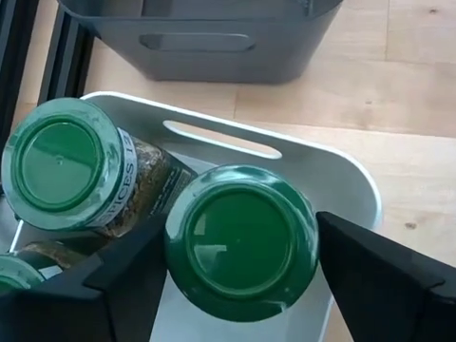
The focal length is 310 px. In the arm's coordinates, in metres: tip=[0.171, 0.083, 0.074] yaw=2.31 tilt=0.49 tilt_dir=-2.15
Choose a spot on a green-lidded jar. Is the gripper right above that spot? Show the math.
Green-lidded jar: pixel (241, 238)
Spot straight below the gripper: (238, 227)
Offset right in the picture ≈ 0.001 m
Offset up in the picture ≈ -0.001 m
Picture right, in the arm's axes = (cos(yaw), sin(yaw)) = (cos(2.31), sin(2.31)) = (-0.674, 0.739)
Picture up, in the arm's axes = (-sin(yaw), cos(yaw)) = (-0.739, -0.674)
Move = offset right × picture right + offset up × picture up = 0.001 × (-0.674, 0.739) + (-0.001) × (-0.739, -0.674) = (0.000, 0.001) m
New position = tip + move = (0.171, 0.083) + (0.000, 0.001) = (0.171, 0.084) m
Length of the move = √(0.000² + 0.001²) = 0.001 m
Lined up (within 0.02 m)? 0.001 < 0.02, so yes
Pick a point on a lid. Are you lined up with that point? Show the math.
Lid: pixel (62, 155)
Spot straight below the gripper: (238, 227)
Offset right in the picture ≈ -0.056 m
Offset up in the picture ≈ 0.024 m
Picture right, in the arm's axes = (cos(yaw), sin(yaw)) = (cos(2.31), sin(2.31)) = (-0.674, 0.739)
Picture up, in the arm's axes = (-sin(yaw), cos(yaw)) = (-0.739, -0.674)
Move = offset right × picture right + offset up × picture up = -0.056 × (-0.674, 0.739) + 0.024 × (-0.739, -0.674) = (0.020, -0.058) m
New position = tip + move = (0.171, 0.083) + (0.020, -0.058) = (0.191, 0.025) m
Length of the move = √(0.020² + (-0.058)²) = 0.061 m
Lined up (within 0.02 m)? 0.061 ≥ 0.02, so no
